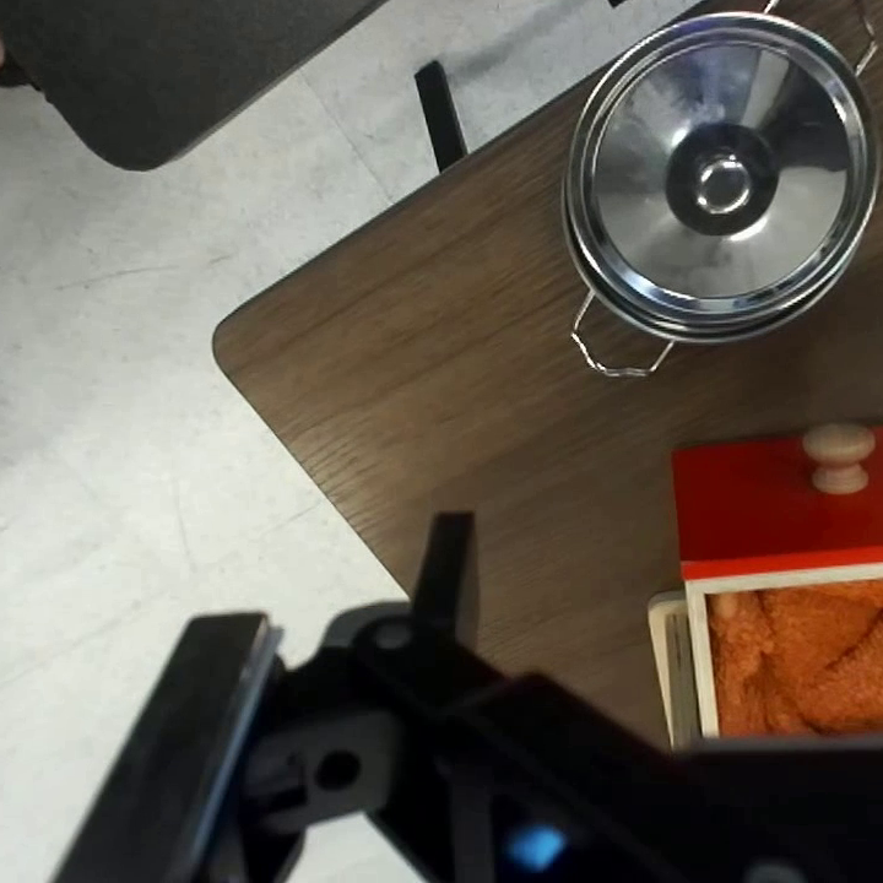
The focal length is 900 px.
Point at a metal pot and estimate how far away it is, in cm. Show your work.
Location: (722, 167)
Edges: (563, 202), (875, 182)
Size in the image = √((875 - 563)² + (202 - 182)²) = 313 px
Actual size ≈ 10.3 cm
Depth = focal length · actual size / size in the image = 900 · 10.3 / 313 = 29.6 cm
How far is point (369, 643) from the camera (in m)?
0.111
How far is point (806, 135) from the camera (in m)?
0.286
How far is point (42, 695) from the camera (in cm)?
152.9
